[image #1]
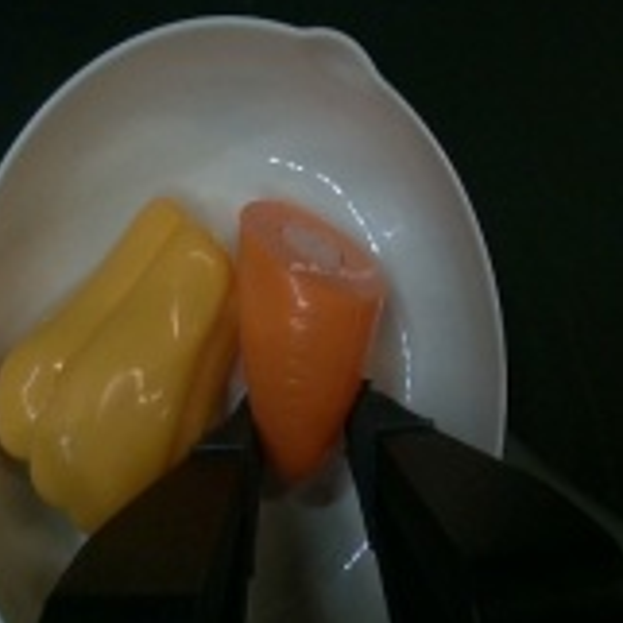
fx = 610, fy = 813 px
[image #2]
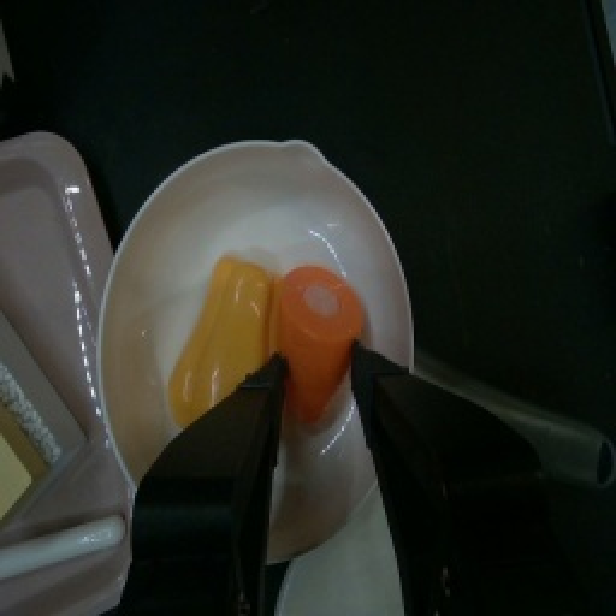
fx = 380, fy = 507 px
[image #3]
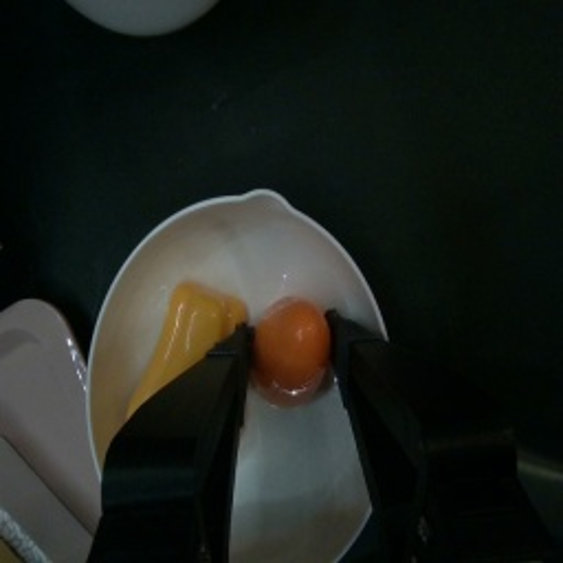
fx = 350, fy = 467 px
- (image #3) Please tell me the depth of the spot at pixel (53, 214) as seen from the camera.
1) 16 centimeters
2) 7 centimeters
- 1) 16 centimeters
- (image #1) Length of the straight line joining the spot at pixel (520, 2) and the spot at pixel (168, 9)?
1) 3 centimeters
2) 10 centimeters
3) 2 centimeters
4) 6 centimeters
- 2) 10 centimeters
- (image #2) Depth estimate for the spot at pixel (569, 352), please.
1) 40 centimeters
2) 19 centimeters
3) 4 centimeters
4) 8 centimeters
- 2) 19 centimeters
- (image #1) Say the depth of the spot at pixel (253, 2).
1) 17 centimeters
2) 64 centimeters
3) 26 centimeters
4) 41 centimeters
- 1) 17 centimeters
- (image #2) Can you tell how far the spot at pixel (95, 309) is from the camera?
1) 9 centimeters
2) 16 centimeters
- 2) 16 centimeters
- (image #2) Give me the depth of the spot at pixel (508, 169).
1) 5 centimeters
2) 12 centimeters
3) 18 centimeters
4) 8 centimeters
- 3) 18 centimeters
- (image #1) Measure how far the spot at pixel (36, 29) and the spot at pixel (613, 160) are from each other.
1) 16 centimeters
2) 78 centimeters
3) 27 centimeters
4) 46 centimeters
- 1) 16 centimeters
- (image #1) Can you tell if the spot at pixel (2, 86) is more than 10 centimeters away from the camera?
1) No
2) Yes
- 2) Yes
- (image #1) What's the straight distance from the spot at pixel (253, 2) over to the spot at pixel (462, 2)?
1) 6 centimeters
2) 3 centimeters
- 1) 6 centimeters
